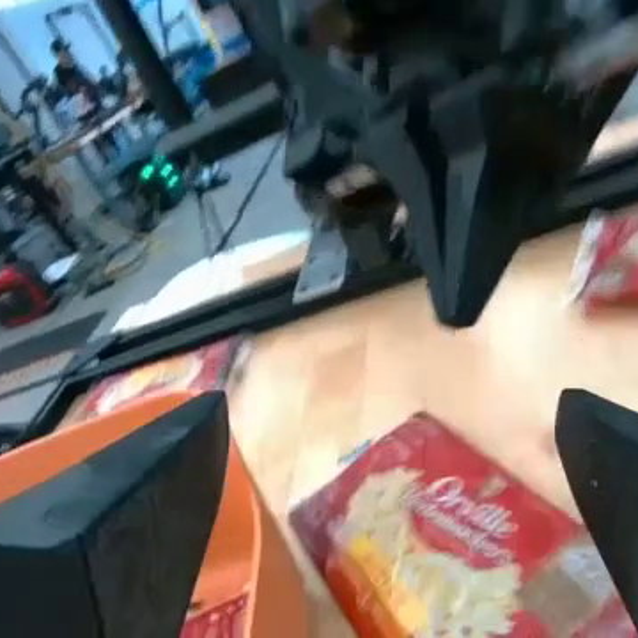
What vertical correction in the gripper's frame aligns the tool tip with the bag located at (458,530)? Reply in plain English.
Move the gripper 138mm down.
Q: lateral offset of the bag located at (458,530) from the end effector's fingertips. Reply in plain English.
It's 45mm right.
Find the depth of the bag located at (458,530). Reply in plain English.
About 285mm from the camera.
